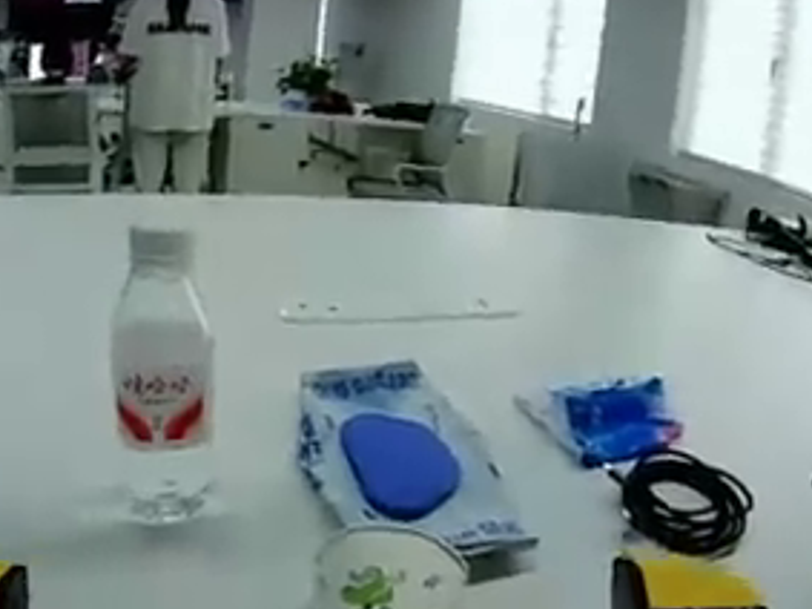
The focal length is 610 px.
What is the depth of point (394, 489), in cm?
37.2
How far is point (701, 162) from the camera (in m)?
2.563
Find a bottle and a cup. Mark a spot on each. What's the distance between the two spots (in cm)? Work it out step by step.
Bottle: pixel (159, 334), depth ~ 28.9 cm
Cup: pixel (388, 581), depth ~ 23.9 cm
Difference in the image plane ~ 15.0 cm
Depth difference = 28.9 - 23.9 = 5.0 cm
Total distance = sqrt(difference in the image plane**2 + depth difference**2) = sqrt(15.0**2 + 5.0**2) = 15.8 cm
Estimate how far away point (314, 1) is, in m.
5.871
